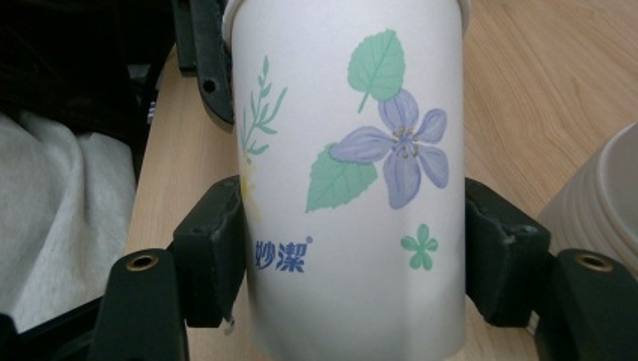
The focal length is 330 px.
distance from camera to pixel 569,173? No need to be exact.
0.21 meters
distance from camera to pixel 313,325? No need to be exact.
0.07 meters
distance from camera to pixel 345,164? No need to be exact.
0.07 meters
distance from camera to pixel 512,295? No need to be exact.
0.07 meters
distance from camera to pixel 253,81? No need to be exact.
0.07 meters
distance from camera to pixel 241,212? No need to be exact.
0.08 meters
